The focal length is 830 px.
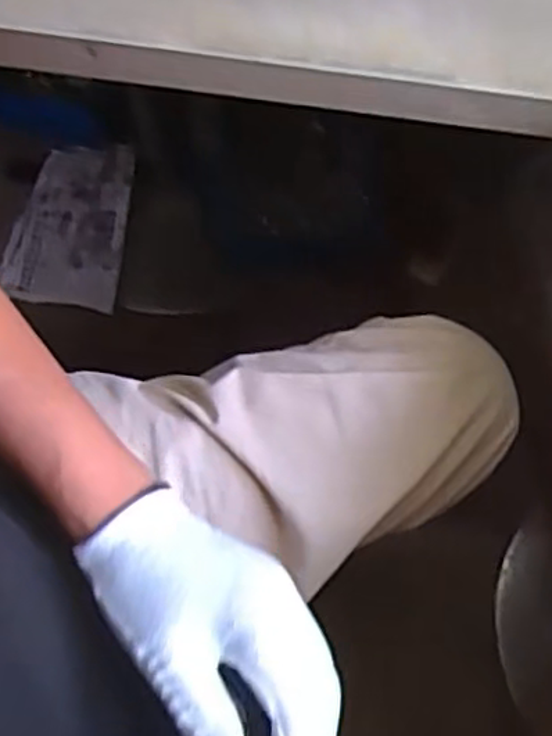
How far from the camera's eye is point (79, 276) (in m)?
1.270

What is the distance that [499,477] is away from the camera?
4.011 feet

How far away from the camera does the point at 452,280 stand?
1.270 meters

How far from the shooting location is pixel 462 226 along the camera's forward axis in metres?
1.255

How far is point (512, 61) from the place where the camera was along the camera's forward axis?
0.545 m

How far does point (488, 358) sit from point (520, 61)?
0.738ft

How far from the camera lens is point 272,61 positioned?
1.828 ft

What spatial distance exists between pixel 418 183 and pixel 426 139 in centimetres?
7.1

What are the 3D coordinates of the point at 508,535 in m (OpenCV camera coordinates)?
(0.337, 0.240, 1.197)

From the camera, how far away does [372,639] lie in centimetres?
118.8

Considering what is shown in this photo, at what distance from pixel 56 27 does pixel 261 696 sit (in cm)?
44.4

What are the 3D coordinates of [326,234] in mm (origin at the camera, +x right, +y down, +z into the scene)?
(81, -212, 1295)

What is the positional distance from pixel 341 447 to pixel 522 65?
292 mm

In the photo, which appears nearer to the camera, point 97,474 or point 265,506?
point 97,474

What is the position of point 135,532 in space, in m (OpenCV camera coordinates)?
(-0.069, 0.080, 0.418)

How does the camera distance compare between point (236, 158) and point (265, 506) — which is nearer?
point (265, 506)

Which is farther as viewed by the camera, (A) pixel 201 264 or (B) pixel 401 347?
(A) pixel 201 264

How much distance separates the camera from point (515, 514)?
1206mm

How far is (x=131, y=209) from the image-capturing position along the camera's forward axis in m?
1.296

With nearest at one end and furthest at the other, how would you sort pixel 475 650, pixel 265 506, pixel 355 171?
pixel 265 506 → pixel 475 650 → pixel 355 171

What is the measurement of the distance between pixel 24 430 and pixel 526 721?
0.902m

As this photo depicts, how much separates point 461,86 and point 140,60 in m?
0.224

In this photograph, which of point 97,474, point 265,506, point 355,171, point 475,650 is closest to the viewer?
point 97,474
